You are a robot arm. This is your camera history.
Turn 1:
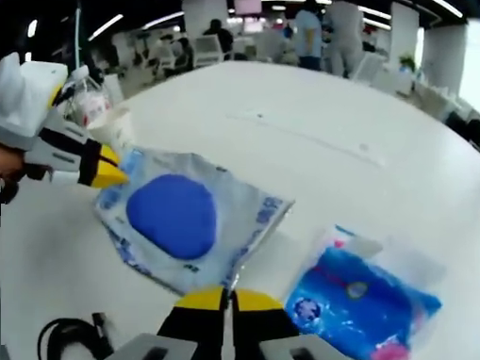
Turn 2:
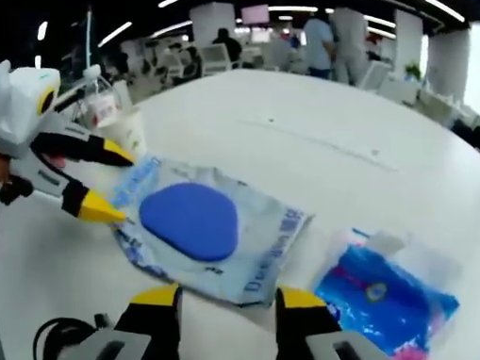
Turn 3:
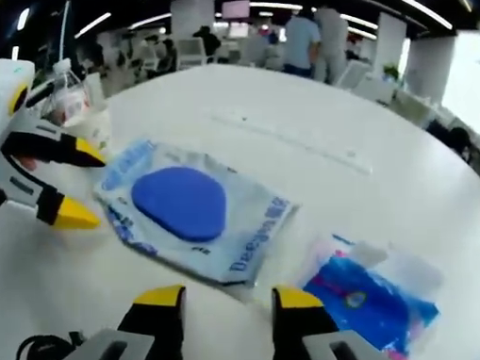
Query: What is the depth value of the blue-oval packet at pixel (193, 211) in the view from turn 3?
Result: About 17.7 cm
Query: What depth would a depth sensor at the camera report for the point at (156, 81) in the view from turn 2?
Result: About 372.5 cm
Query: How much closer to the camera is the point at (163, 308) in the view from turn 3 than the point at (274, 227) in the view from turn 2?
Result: 9.5 cm
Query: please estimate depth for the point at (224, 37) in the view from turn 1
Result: About 250.4 cm
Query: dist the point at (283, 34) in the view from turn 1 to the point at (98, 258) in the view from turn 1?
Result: About 371.0 cm
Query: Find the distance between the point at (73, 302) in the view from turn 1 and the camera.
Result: About 12.1 cm
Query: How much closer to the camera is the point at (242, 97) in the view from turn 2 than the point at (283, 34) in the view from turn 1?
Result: 216.4 cm
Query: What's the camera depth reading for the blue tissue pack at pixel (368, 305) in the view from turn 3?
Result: About 10.9 cm
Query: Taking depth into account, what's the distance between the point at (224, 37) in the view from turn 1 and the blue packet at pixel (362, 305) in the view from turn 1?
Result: About 332.6 cm
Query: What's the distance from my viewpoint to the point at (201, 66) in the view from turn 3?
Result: About 83.0 cm
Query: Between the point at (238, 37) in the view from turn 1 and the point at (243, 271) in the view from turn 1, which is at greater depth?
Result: The point at (238, 37) in the view from turn 1
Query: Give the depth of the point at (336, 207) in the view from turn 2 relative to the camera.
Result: About 19.6 cm
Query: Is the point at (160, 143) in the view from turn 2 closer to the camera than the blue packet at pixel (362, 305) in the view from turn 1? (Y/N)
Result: N
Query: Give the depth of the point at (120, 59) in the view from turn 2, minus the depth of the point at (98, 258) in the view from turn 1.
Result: 335.8 cm
